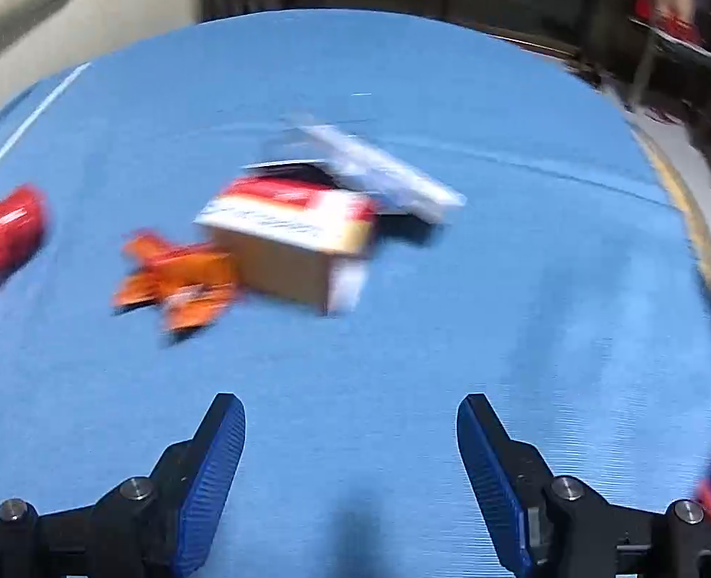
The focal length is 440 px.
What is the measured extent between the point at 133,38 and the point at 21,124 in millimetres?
375

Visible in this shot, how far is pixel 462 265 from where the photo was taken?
0.28 metres

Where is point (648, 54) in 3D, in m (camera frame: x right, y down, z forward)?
(1.369, -1.087, 1.498)

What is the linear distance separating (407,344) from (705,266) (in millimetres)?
270

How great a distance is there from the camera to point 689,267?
0.28 metres

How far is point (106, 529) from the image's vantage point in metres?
0.06

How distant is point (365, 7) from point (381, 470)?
2169 millimetres

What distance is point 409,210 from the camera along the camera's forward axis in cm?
27.3

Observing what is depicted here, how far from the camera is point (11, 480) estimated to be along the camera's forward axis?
17.0 centimetres

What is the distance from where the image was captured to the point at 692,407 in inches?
8.10

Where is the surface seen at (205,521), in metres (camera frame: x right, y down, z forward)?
(-0.030, 0.047, 0.076)

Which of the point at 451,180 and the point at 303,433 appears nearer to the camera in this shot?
the point at 303,433

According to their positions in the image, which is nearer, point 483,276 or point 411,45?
point 483,276

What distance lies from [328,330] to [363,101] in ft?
0.90

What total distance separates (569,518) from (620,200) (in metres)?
0.34

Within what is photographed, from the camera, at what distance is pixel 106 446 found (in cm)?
19.2

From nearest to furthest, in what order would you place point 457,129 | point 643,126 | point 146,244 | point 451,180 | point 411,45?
point 146,244, point 451,180, point 457,129, point 411,45, point 643,126

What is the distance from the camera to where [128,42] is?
67.7cm

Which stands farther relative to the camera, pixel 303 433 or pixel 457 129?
pixel 457 129

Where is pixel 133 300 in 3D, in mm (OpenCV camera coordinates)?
(-137, 7, 248)

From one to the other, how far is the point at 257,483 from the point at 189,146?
0.30 metres

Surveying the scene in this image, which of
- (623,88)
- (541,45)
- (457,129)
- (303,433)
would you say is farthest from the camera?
(541,45)

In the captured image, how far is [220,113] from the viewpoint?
404 millimetres
